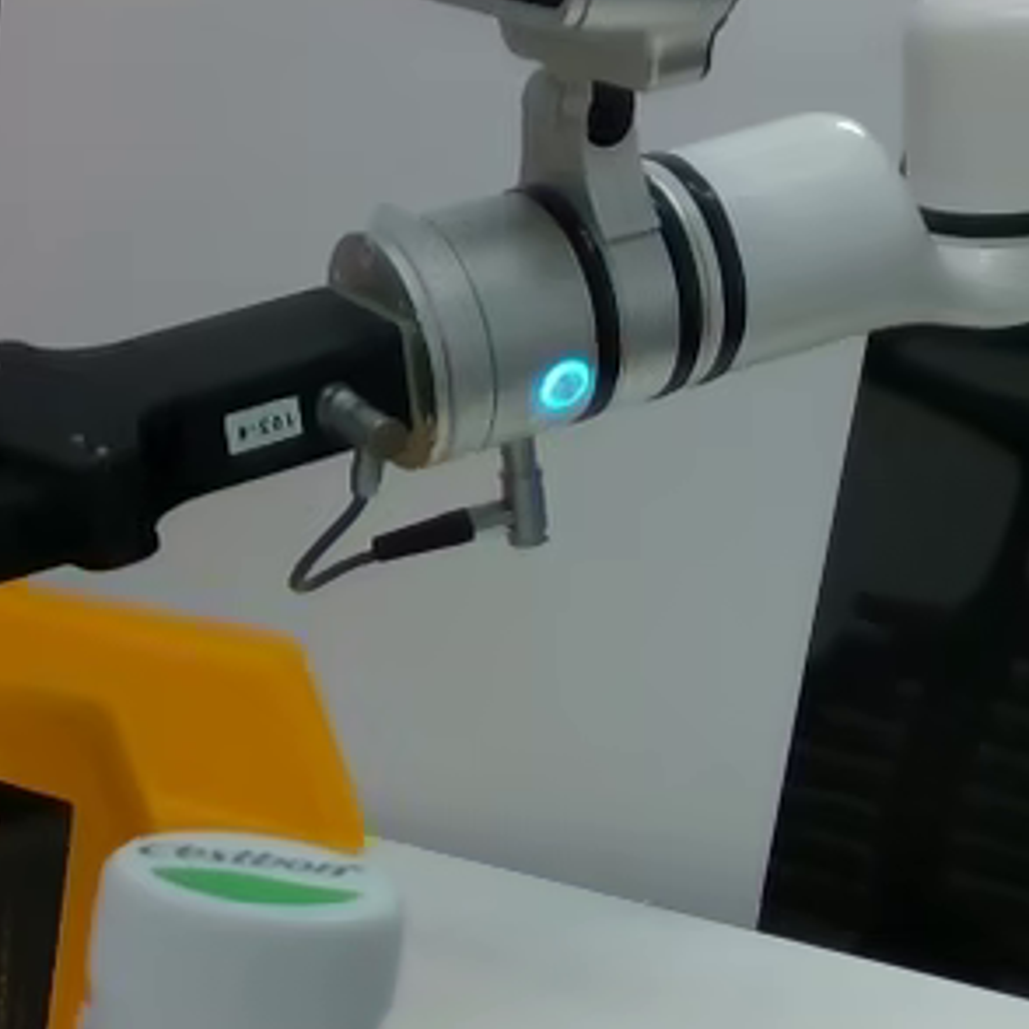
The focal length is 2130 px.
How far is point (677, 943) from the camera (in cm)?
84.2
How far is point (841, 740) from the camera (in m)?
1.832
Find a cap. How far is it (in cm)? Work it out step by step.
Location: (246, 953)
Opposite edges: (91, 952), (395, 965)
Span in the image = sqrt((395 - 91)**2 + (965 - 952)**2) = 304 px
Actual span ~ 3.0 cm
Distance = focal length * actual span / span in the image = 2130 * 3.0 / 304 = 21.0 cm
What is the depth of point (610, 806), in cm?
93.7
